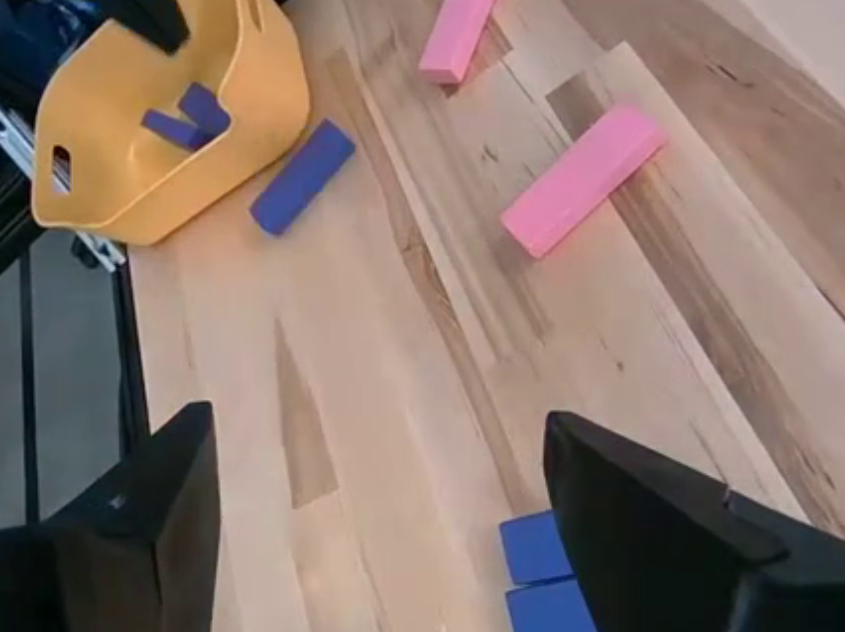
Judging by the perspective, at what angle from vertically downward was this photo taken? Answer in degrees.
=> 35
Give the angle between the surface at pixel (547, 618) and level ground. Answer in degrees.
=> 3
